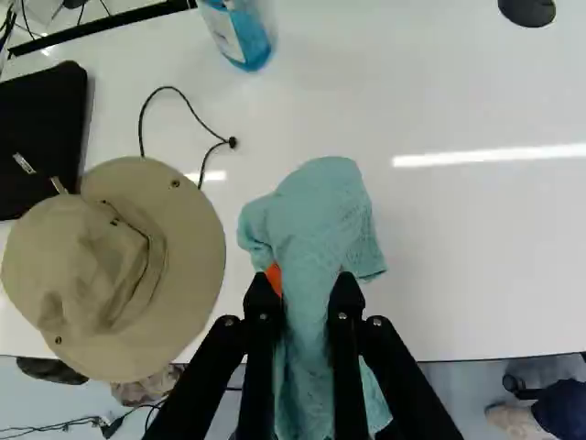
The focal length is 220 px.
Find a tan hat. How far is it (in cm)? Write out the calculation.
Position in the image: (120, 266)
Opposite edges: (63, 192), (187, 345)
Span in the image = √((187 - 63)² + (345 - 192)²) = 197 px
Real span ≈ 25.3 cm
Depth = focal length · real span / span in the image = 220 · 25.3 / 197 = 28.3 cm
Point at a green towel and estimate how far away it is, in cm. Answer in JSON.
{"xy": [321, 215], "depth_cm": 12.9}
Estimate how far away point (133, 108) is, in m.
0.377
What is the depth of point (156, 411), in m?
1.051
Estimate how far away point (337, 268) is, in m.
0.128
